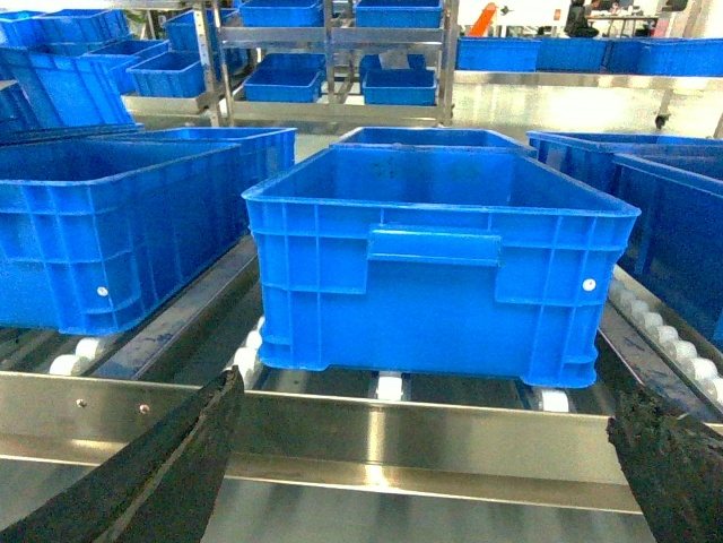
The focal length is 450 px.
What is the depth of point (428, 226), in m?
0.347
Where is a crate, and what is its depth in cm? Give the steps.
Pixel: (435, 273)
Edges: (255, 241), (614, 265)
Size in pixels = √((614 − 255)² + (265 − 241)²) = 360 px
Real size ≈ 29.0 cm
Depth = focal length × real size / size in pixels = 450 × 29.0 / 360 = 36.2 cm
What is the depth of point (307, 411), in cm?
35.5
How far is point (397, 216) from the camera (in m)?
0.348
